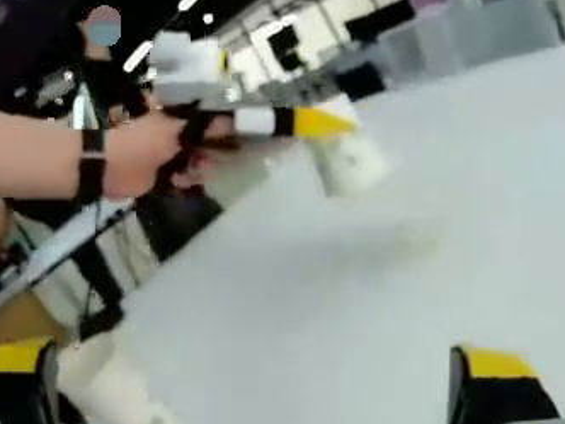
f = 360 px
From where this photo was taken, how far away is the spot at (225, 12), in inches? 194.0 inches
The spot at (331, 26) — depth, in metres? 5.121 metres
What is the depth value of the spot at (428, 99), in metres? 0.856 metres
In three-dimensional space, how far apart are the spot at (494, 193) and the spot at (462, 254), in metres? 0.112 metres
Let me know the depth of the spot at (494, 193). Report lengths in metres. 0.381 metres
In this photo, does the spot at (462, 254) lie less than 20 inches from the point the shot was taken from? yep
